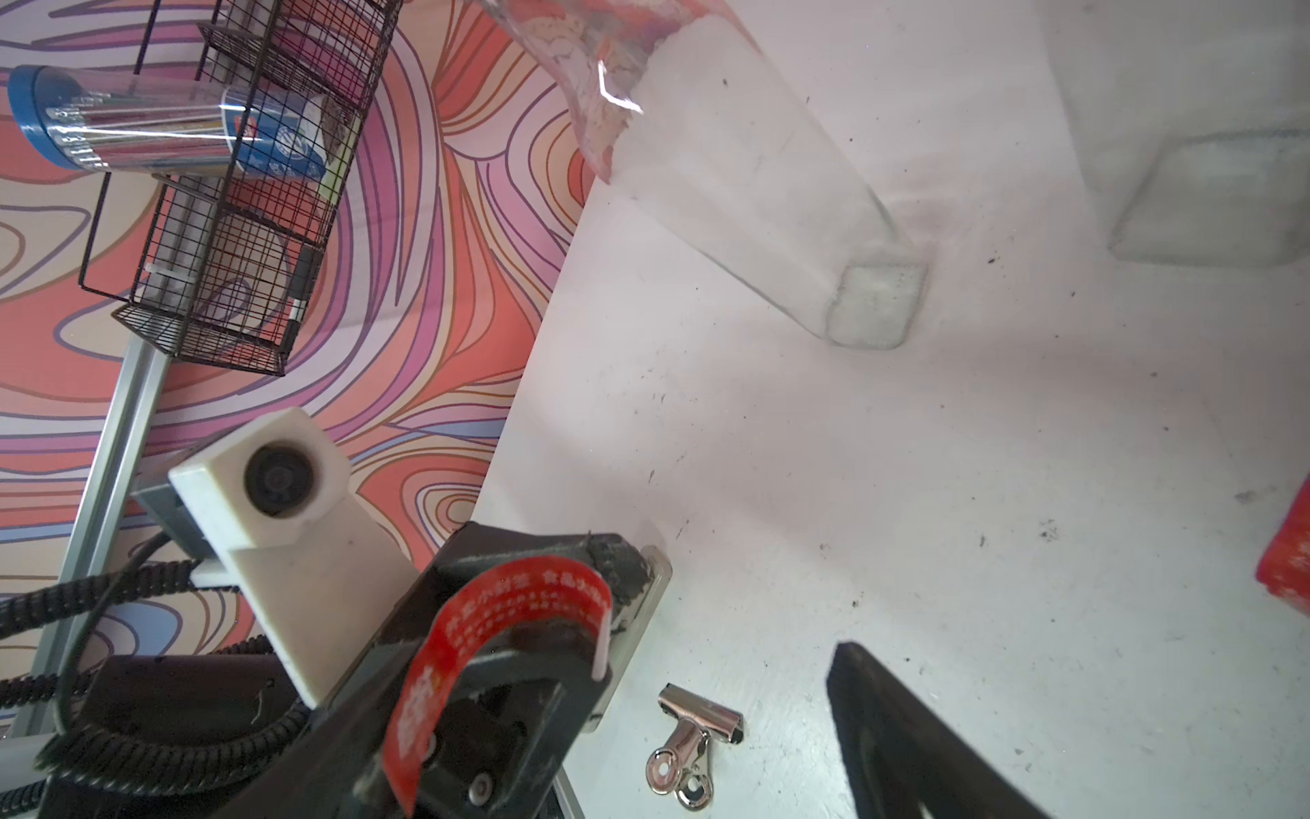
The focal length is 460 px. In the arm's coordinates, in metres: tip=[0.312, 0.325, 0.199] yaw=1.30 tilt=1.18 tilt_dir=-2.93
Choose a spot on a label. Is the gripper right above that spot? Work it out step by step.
Label: at (496, 622)
Going straight down, the gripper lands at: (946, 675)
Offset right in the picture ~ -0.025 m
Offset up in the picture ~ 0.009 m
Picture right, in the arm's axes = (cos(yaw), sin(yaw)) = (cos(1.30), sin(1.30)) = (0.267, 0.964)
Picture up, in the arm's axes = (-sin(yaw), cos(yaw)) = (-0.964, 0.267)
Move = offset right * picture right + offset up * picture up = -0.025 * (0.267, 0.964) + 0.009 * (-0.964, 0.267) = (-0.015, -0.022) m
Goal = tip + move = (0.312, 0.325) + (-0.015, -0.022) = (0.297, 0.303) m
Length of the move = sqrt((-0.015)**2 + (-0.022)**2) = 0.027 m
Lined up (within 0.02 m)? 0.027 >= 0.02, so no
